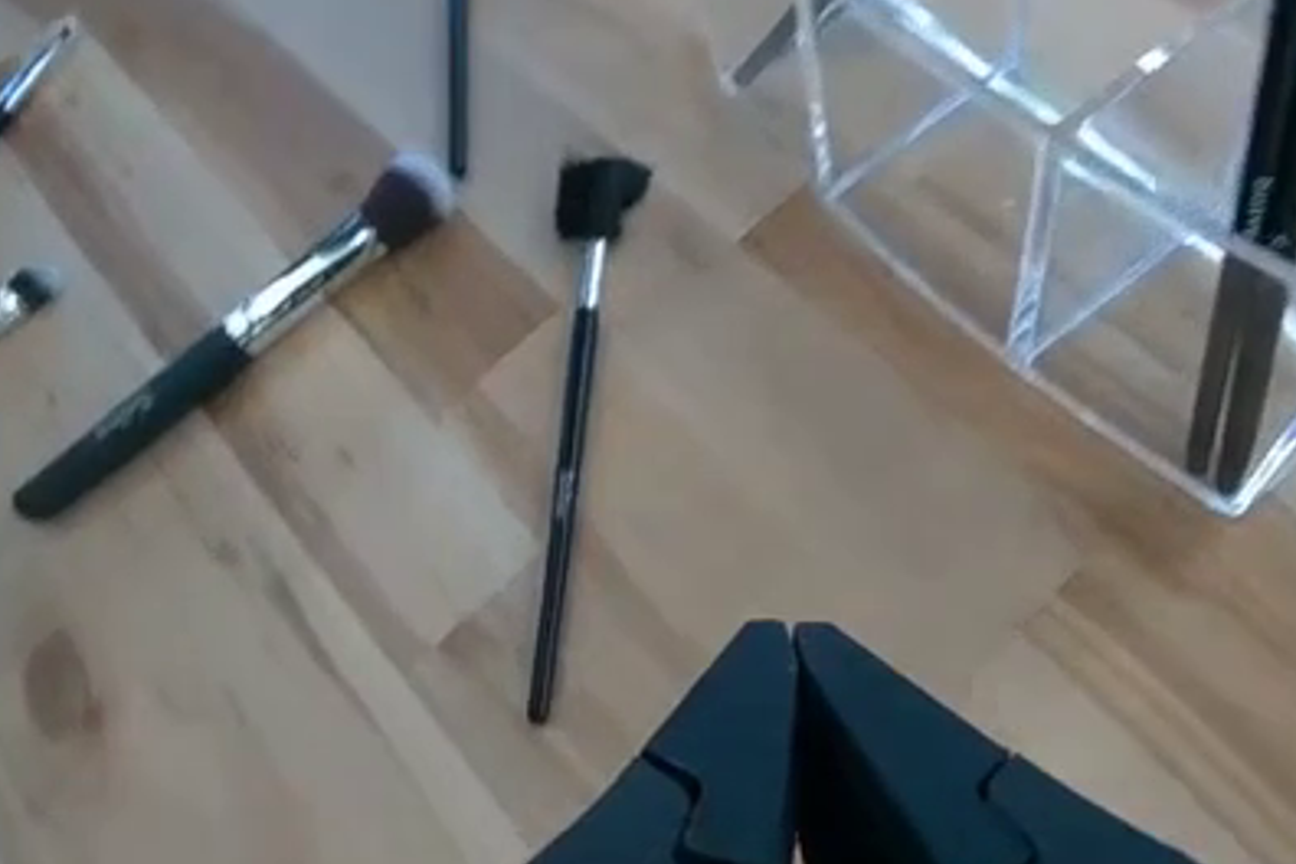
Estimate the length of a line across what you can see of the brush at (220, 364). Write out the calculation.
True span ≈ 14.1 cm
Edge pixels: (42, 520), (441, 171)
Span in pixels = √((441 − 42)² + (520 − 171)²) = 530 px
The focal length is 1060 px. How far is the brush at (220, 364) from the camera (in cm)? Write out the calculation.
Distance from the camera = focal length × true span ÷ span in pixels = 1060 × 14.1 ÷ 530 = 28.2 cm
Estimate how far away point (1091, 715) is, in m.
0.213
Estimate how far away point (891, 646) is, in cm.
22.6
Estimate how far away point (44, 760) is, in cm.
24.7
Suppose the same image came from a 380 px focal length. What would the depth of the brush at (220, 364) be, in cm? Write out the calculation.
Distance from the camera = focal length × true span ÷ span in pixels = 380 × 14.1 ÷ 530 = 10.1 cm
